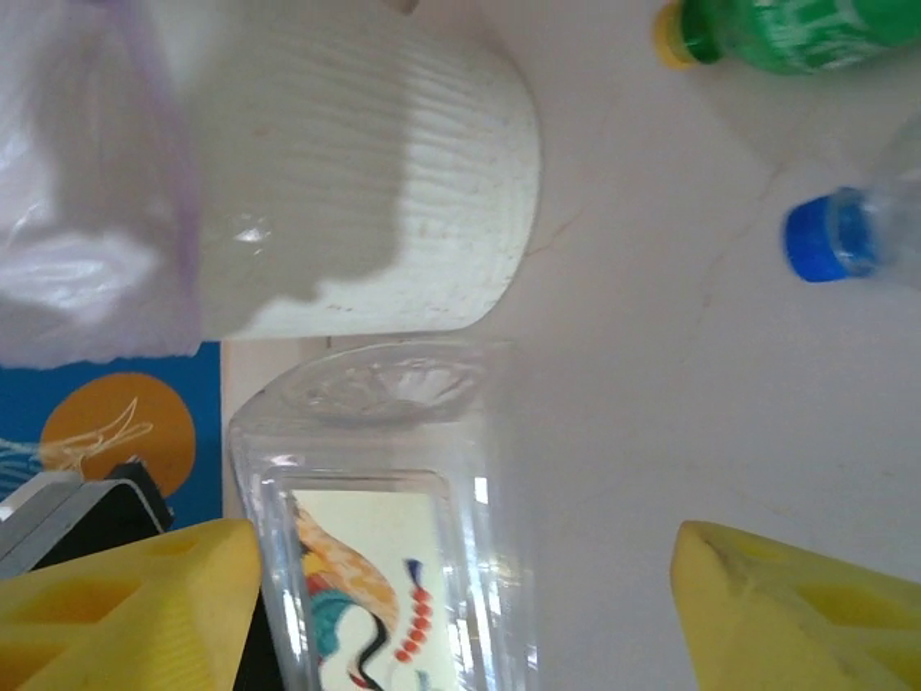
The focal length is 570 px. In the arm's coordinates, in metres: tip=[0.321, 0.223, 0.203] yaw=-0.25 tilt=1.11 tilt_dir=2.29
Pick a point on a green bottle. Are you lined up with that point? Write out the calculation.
Green bottle: pixel (792, 32)
Going straight down, the gripper lands: right of the picture
Offset right in the picture ≈ -0.018 m
Offset up in the picture ≈ 0.146 m
Picture right, in the arm's axes = (cos(yaw), sin(yaw)) = (cos(-0.25), sin(-0.25)) = (0.969, -0.247)
Picture up, in the arm's axes = (-sin(yaw), cos(yaw)) = (0.247, 0.969)
Move = offset right × picture right + offset up × picture up = -0.018 × (0.969, -0.247) + 0.146 × (0.247, 0.969) = (0.019, 0.146) m
New position = tip + move = (0.321, 0.223) + (0.019, 0.146) = (0.340, 0.369) m
Distance to move = √(0.019² + 0.146²) = 0.147 m
Lined up (within 0.02 m)? 0.147 ≥ 0.02, so no
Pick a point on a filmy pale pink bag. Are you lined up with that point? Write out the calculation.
Filmy pale pink bag: pixel (87, 231)
Going straight down, the gripper lands: right of the picture
Offset right in the picture ≈ -0.211 m
Offset up in the picture ≈ 0.094 m
Picture right, in the arm's axes = (cos(yaw), sin(yaw)) = (cos(-0.25), sin(-0.25)) = (0.969, -0.247)
Picture up, in the arm's axes = (-sin(yaw), cos(yaw)) = (0.247, 0.969)
Move = offset right × picture right + offset up × picture up = -0.211 × (0.969, -0.247) + 0.094 × (0.247, 0.969) = (-0.181, 0.143) m
New position = tip + move = (0.321, 0.223) + (-0.181, 0.143) = (0.140, 0.366) m
Distance to move = √((-0.181)² + 0.143²) = 0.231 m
Lined up (within 0.02 m)? 0.231 ≥ 0.02, so no
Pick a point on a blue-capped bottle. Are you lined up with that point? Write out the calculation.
Blue-capped bottle: pixel (849, 231)
Going straight down, the gripper lands: right of the picture
Offset right in the picture ≈ -0.006 m
Offset up in the picture ≈ 0.076 m
Picture right, in the arm's axes = (cos(yaw), sin(yaw)) = (cos(-0.25), sin(-0.25)) = (0.969, -0.247)
Picture up, in the arm's axes = (-sin(yaw), cos(yaw)) = (0.247, 0.969)
Move = offset right × picture right + offset up × picture up = -0.006 × (0.969, -0.247) + 0.076 × (0.247, 0.969) = (0.013, 0.075) m
New position = tip + move = (0.321, 0.223) + (0.013, 0.075) = (0.334, 0.298) m
Distance to move = √(0.013² + 0.075²) = 0.076 m
Lined up (within 0.02 m)? 0.076 ≥ 0.02, so no
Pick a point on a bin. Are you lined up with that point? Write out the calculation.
Bin: pixel (389, 173)
Going straight down, the gripper lands: right of the picture
Offset right in the picture ≈ -0.201 m
Offset up in the picture ≈ 0.143 m
Picture right, in the arm's axes = (cos(yaw), sin(yaw)) = (cos(-0.25), sin(-0.25)) = (0.969, -0.247)
Picture up, in the arm's axes = (-sin(yaw), cos(yaw)) = (0.247, 0.969)
Move = offset right × picture right + offset up × picture up = -0.201 × (0.969, -0.247) + 0.143 × (0.247, 0.969) = (-0.159, 0.188) m
New position = tip + move = (0.321, 0.223) + (-0.159, 0.188) = (0.162, 0.411) m
Distance to move = √((-0.159)² + 0.188²) = 0.246 m
Lined up (within 0.02 m)? 0.246 ≥ 0.02, so no
